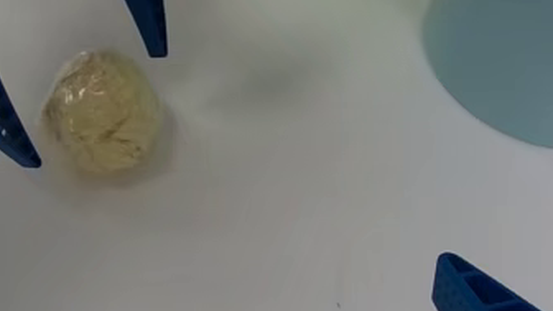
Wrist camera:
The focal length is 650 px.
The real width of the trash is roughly 59 millimeters.
